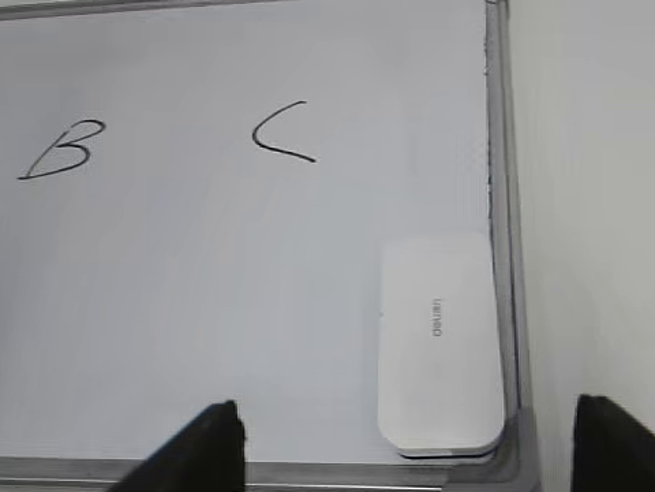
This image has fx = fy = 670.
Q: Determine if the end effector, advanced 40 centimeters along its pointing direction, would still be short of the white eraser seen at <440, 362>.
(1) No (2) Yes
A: (1)
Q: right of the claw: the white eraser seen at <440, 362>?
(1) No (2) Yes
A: (2)
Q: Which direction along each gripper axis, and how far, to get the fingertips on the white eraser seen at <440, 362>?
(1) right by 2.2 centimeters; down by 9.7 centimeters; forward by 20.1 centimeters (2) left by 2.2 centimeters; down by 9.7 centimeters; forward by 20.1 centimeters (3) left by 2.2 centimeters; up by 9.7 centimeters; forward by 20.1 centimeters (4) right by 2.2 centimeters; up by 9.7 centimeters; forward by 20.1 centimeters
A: (1)
